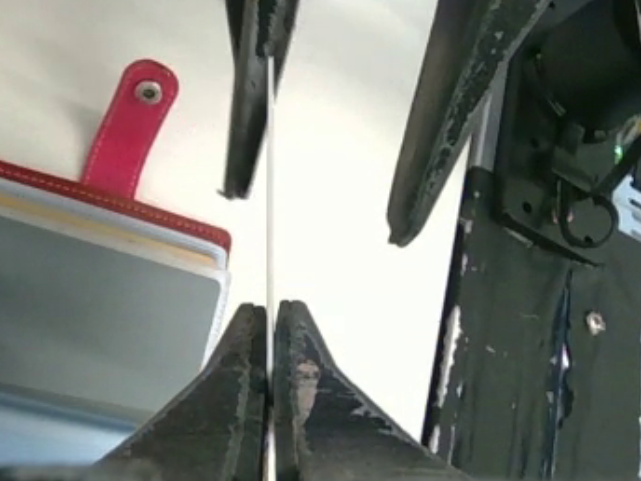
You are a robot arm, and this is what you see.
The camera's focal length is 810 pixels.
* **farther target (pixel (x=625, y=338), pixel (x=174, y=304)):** Pixel (x=625, y=338).
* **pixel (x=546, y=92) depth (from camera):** 42.0 centimetres.
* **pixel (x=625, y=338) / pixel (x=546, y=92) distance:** 13.0 centimetres.
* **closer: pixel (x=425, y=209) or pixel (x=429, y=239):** Pixel (x=425, y=209).
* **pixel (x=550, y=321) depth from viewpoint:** 38.8 centimetres.
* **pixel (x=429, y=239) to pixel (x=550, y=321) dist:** 7.3 centimetres.
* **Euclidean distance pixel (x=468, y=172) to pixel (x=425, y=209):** 24.9 centimetres.
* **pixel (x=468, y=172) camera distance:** 39.7 centimetres.
